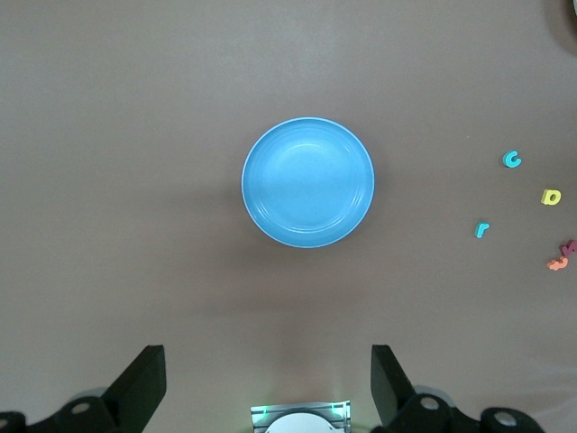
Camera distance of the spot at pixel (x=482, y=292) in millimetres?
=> Seen from the camera, the spot at pixel (x=482, y=292) lies at a depth of 610 mm.
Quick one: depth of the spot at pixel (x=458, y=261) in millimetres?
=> From the viewpoint of this photo, the spot at pixel (x=458, y=261) is 590 mm away.
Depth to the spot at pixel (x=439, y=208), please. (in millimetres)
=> The depth of the spot at pixel (x=439, y=208) is 561 mm.
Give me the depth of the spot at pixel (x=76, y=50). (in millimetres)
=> The spot at pixel (x=76, y=50) is at a depth of 479 mm.
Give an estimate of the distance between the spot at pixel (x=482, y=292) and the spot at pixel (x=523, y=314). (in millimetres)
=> The direct distance between the spot at pixel (x=482, y=292) and the spot at pixel (x=523, y=314) works out to 94 mm.
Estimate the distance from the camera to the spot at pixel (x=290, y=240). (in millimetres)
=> Seen from the camera, the spot at pixel (x=290, y=240) lies at a depth of 551 mm.
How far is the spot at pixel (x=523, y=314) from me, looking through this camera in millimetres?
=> The spot at pixel (x=523, y=314) sits 626 mm from the camera.
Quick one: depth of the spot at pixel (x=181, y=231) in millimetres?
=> From the viewpoint of this photo, the spot at pixel (x=181, y=231) is 563 mm away.
